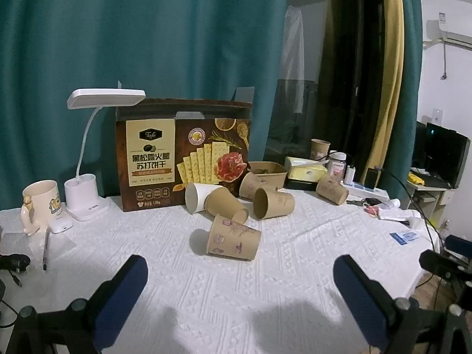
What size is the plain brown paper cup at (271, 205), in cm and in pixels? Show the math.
True size ≈ 9.8 cm
Opposite edges: (253, 202), (293, 209)
Apparent size = √((293 − 253)² + (209 − 202)²) = 41 px
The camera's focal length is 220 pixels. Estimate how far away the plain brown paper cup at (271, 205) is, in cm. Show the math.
Depth = focal length × true size / apparent size = 220 × 9.8 / 41 = 52.6 cm
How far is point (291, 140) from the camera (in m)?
1.511
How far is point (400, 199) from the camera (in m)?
1.026
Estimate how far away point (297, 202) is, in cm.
61.5
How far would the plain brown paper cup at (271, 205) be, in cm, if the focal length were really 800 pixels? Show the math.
Depth = focal length × true size / apparent size = 800 × 9.8 / 41 = 191.2 cm
